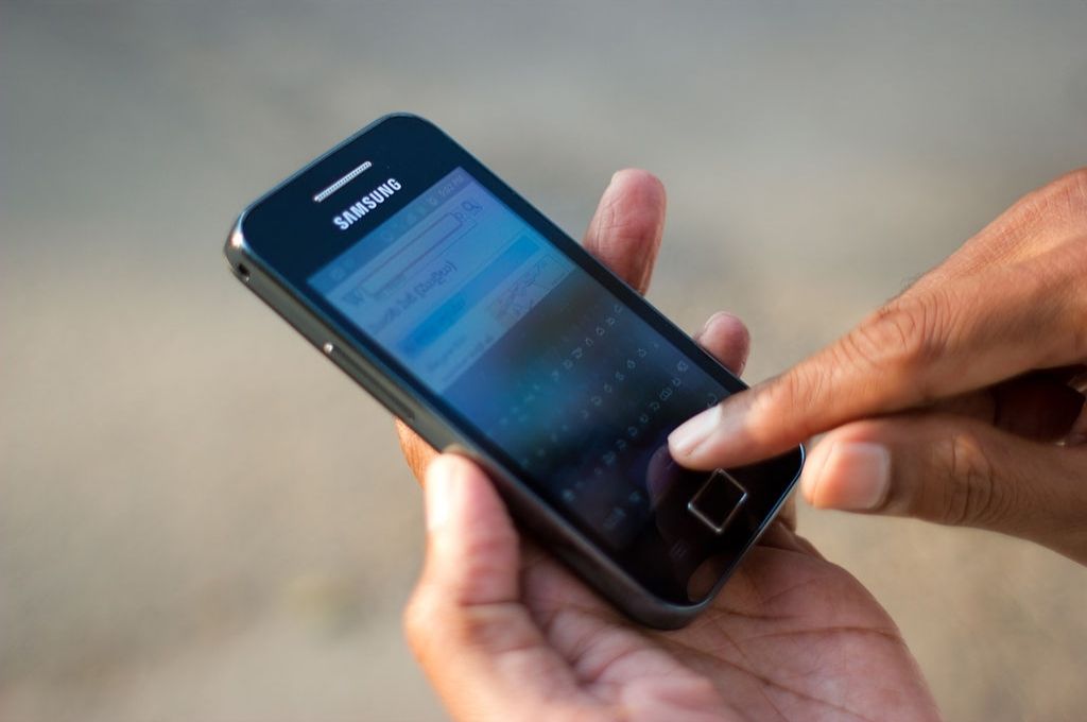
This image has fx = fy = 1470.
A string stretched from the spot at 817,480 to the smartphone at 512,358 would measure 6 centimetres.
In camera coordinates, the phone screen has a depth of 28 centimetres.
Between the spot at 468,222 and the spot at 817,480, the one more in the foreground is the spot at 817,480.
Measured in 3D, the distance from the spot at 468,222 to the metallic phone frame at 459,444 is 5 centimetres.
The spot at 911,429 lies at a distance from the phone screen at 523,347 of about 7 centimetres.
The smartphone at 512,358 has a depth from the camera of 28 centimetres.
